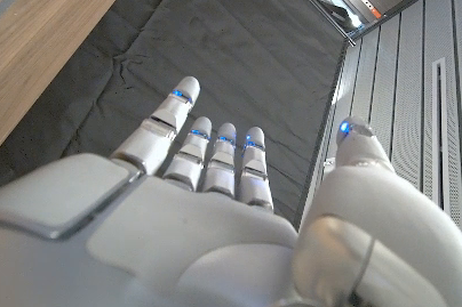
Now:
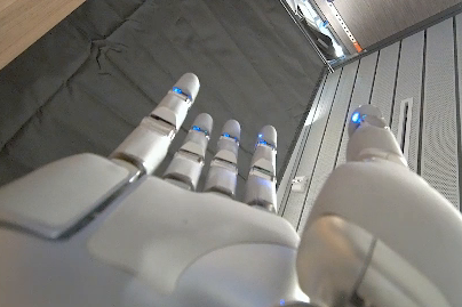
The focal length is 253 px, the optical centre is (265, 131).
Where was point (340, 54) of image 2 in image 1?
[358, 24]
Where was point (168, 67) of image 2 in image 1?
[188, 70]
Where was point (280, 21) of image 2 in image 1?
[293, 1]
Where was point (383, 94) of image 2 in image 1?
[411, 58]
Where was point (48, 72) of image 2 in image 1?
[78, 95]
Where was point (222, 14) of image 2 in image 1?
[233, 5]
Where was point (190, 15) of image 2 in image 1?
[202, 13]
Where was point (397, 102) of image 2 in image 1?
[427, 64]
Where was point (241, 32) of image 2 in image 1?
[255, 20]
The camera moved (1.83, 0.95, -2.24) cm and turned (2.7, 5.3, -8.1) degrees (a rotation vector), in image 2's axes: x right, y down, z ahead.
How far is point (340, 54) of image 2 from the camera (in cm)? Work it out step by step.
Same point in image 1: (358, 24)
Lens distortion: small, but non-square pixels can throw off triangulation
Depth by eye: about 268.5 cm
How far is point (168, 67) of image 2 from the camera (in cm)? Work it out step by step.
Same point in image 1: (188, 70)
Lens distortion: small, but non-square pixels can throw off triangulation
Depth by eye: about 80.5 cm
